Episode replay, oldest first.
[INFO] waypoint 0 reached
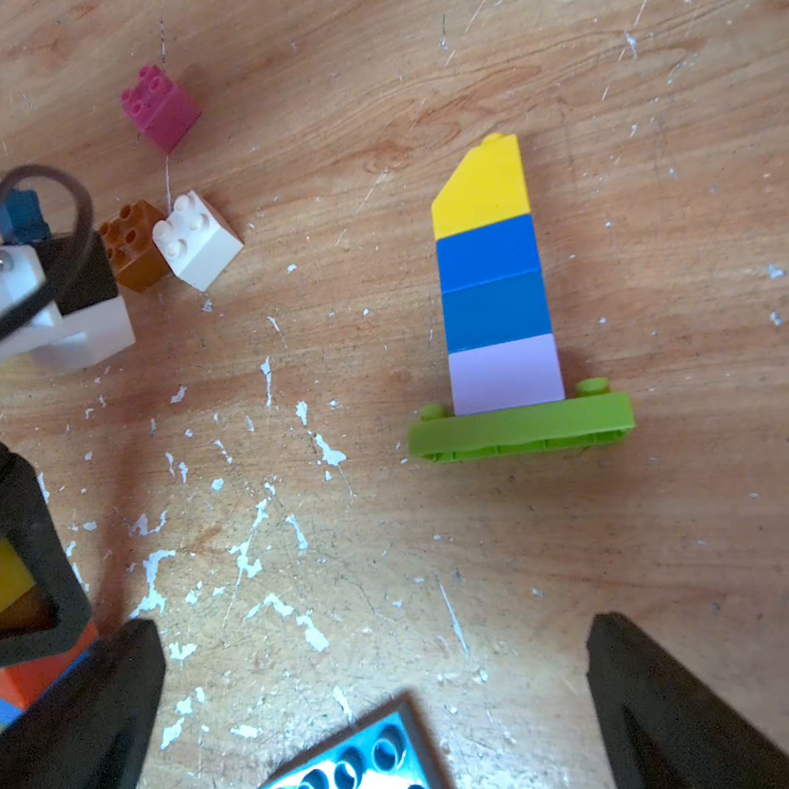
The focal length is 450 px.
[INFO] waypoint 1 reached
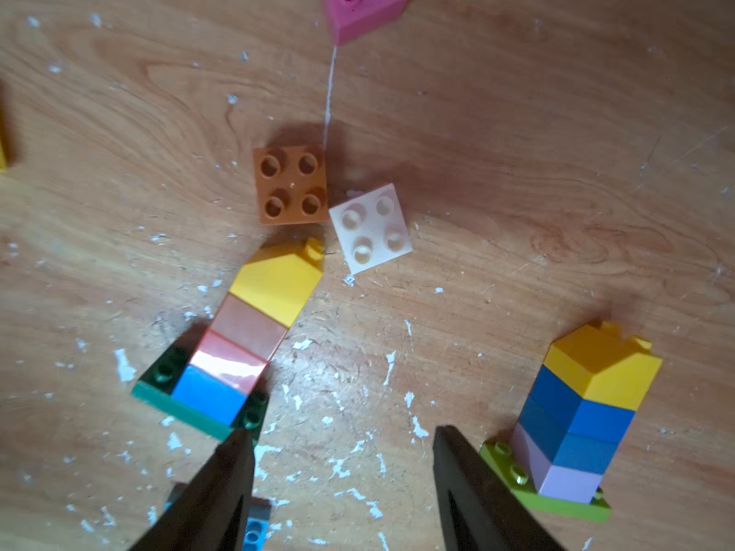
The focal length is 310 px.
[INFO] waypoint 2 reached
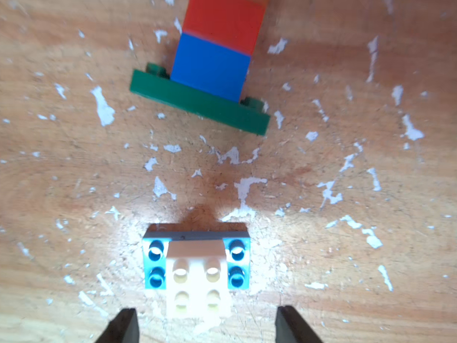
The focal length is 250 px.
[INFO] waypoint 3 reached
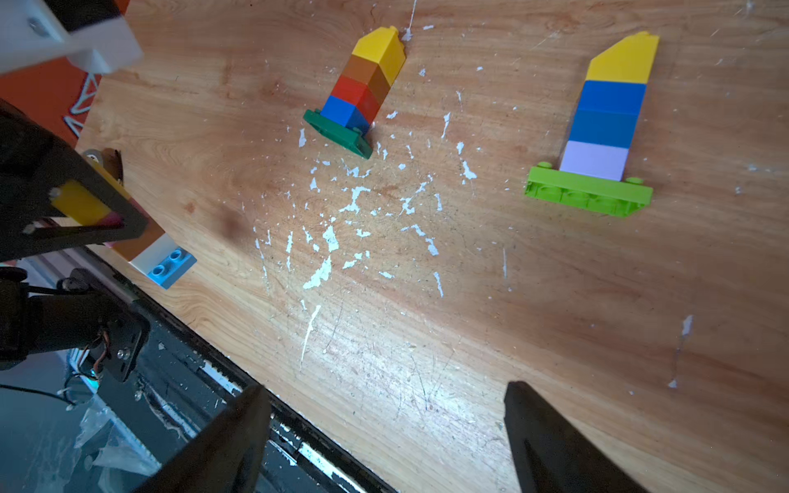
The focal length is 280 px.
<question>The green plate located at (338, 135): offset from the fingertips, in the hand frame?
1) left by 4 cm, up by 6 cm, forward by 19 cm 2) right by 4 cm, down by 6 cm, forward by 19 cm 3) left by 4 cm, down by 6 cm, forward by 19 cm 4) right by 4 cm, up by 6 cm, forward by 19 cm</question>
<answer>1</answer>
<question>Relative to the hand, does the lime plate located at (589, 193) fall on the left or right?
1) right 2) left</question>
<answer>1</answer>
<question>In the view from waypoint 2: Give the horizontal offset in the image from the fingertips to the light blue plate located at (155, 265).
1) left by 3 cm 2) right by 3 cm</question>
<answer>1</answer>
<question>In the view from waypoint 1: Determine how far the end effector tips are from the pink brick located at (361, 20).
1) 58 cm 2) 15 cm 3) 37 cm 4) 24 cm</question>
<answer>2</answer>
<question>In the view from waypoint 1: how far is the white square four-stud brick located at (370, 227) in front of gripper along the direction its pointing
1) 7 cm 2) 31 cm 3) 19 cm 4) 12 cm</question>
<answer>1</answer>
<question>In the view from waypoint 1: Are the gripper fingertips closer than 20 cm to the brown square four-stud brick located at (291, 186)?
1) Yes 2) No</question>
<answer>1</answer>
